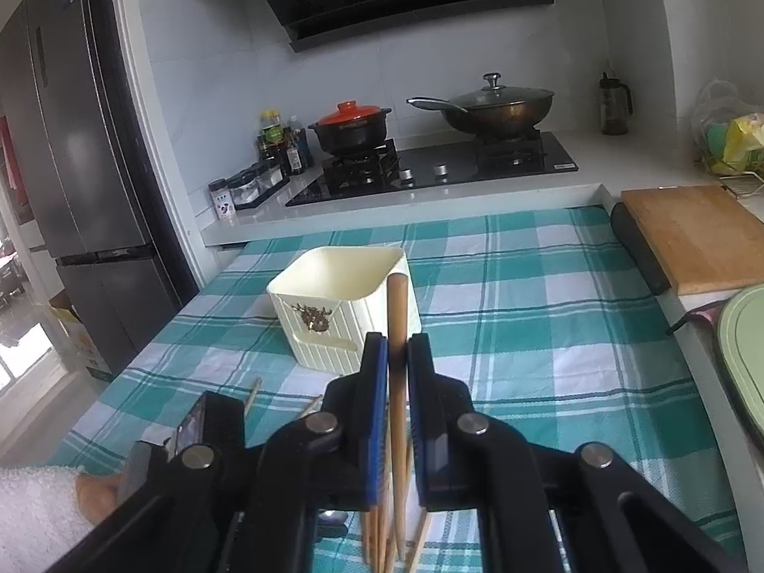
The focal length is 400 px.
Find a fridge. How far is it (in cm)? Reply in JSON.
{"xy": [76, 178], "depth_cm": 103.6}
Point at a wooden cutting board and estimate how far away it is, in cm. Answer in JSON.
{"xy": [706, 243], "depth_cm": 43.0}
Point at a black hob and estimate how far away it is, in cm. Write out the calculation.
Location: (384, 170)
Edges: (319, 175), (560, 146)
Size in pixels = sqrt((560 - 319)^2 + (175 - 146)^2) = 243 px
Physical size ≈ 70.1 cm
Distance = focal length * physical size / size in pixels = 400 * 70.1 / 243 = 115.4 cm
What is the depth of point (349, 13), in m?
1.141
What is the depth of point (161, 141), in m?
0.911
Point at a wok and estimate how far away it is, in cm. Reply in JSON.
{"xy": [497, 111], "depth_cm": 91.9}
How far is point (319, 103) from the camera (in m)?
1.415
